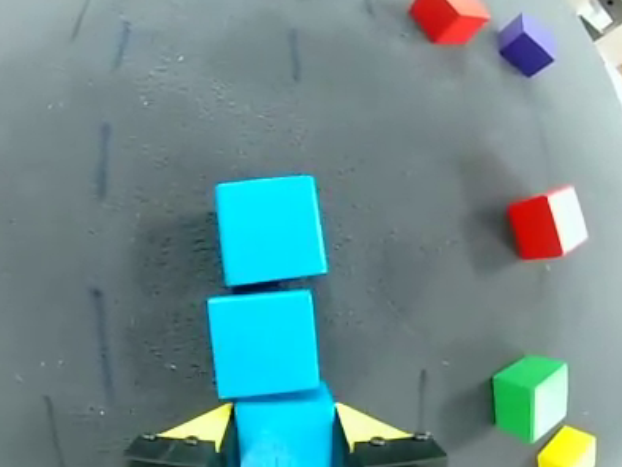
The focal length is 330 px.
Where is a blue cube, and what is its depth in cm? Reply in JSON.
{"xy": [271, 224], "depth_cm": 9.4}
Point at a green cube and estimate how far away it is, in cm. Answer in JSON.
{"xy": [530, 387], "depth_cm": 11.0}
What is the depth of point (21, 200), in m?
0.11
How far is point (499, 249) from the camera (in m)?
0.14
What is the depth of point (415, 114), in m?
0.14
